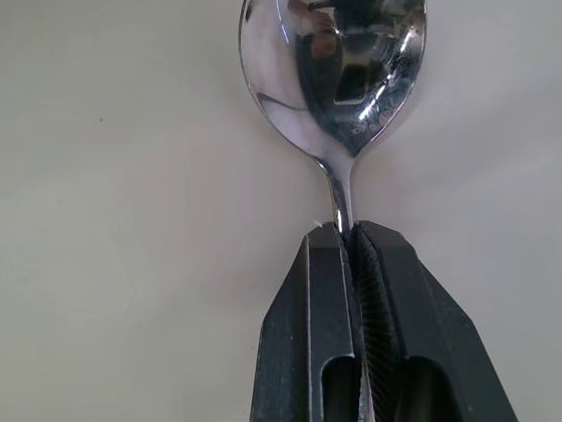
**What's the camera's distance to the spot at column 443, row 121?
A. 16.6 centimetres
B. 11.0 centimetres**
B.

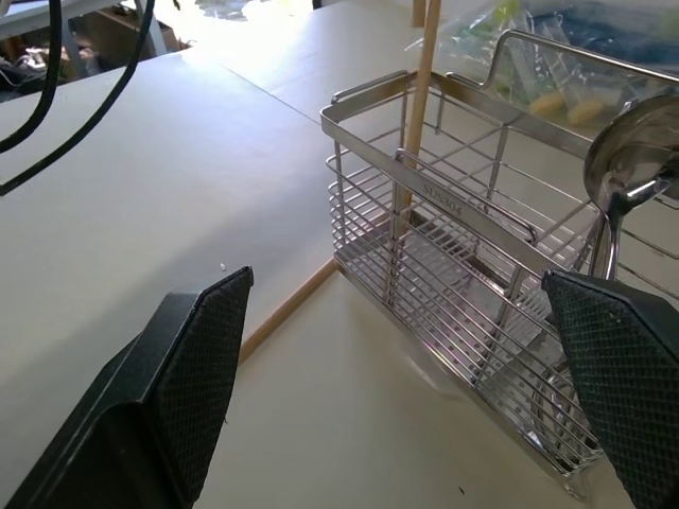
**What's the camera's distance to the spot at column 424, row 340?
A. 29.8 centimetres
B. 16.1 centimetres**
A.

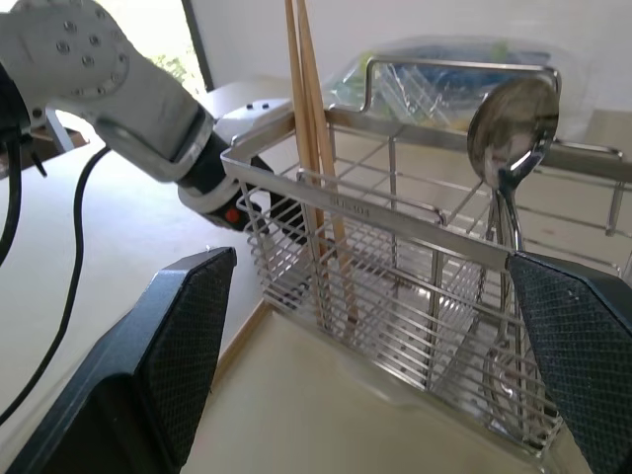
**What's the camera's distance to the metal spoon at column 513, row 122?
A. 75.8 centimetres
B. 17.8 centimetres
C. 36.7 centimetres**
B.

